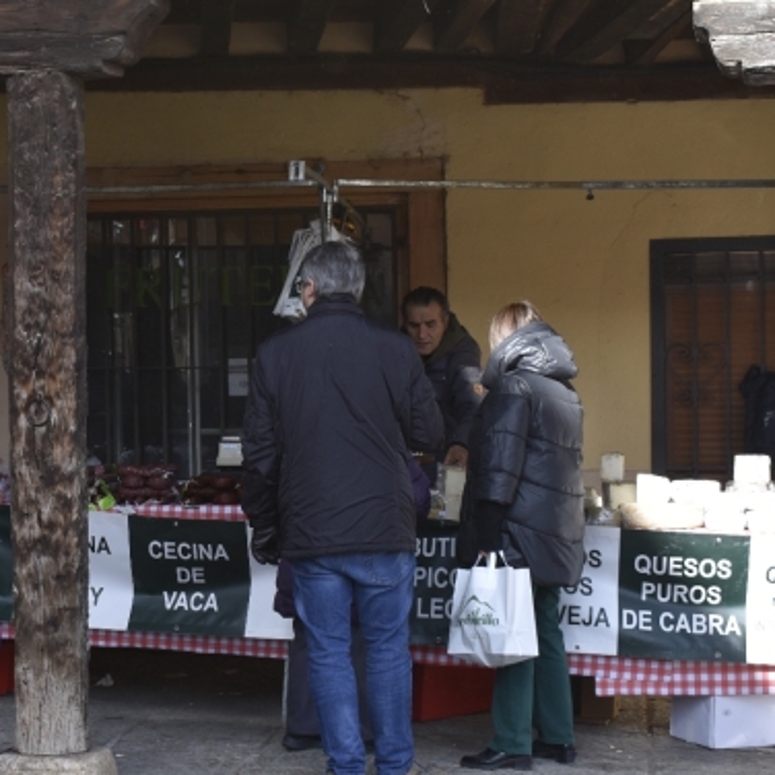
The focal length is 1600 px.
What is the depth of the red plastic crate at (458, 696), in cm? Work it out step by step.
Opposite edges: (413, 692), (492, 692)
Real span ≈ 34.3 cm
Span in pixels = 492 − 413 = 79 px
Depth = focal length × real span / span in pixels = 1600 × 34.3 / 79 = 694.7 cm
